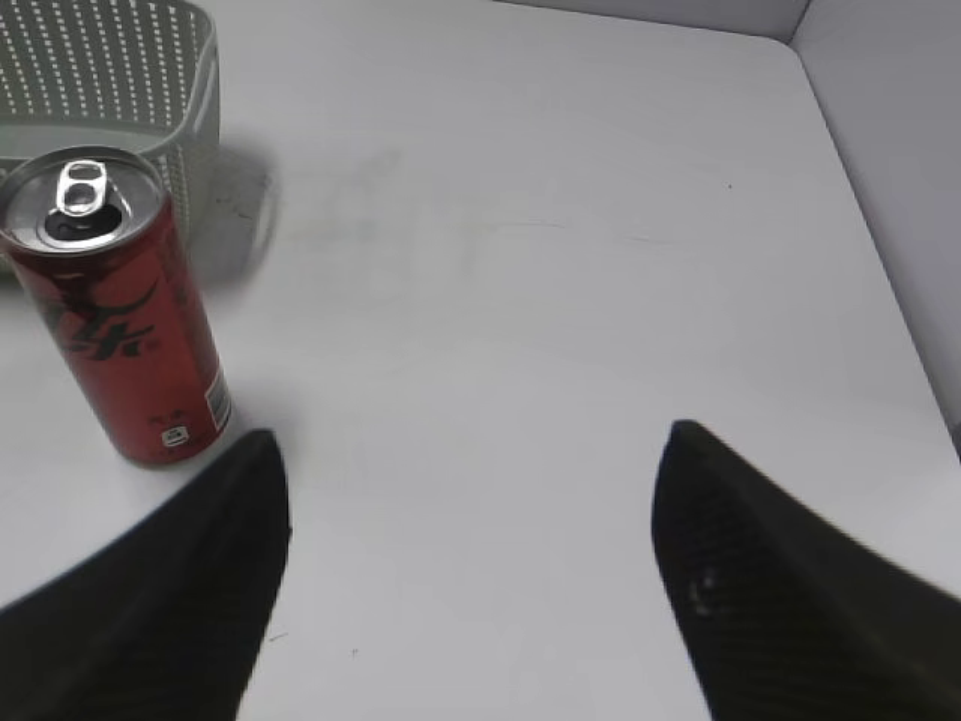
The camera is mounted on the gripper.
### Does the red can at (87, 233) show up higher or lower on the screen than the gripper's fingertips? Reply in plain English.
In the image, the red can at (87, 233) appears higher than the gripper's fingertips.

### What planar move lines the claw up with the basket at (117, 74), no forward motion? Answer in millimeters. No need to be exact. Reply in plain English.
Needs 211 mm left and 29 mm up to point at the basket.

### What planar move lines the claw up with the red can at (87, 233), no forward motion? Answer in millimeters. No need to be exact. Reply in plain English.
Needs 117 mm left and 7 mm up to point at the red can.

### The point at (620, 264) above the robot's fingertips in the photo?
Yes.

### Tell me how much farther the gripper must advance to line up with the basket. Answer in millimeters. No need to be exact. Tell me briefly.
Still 384 mm.

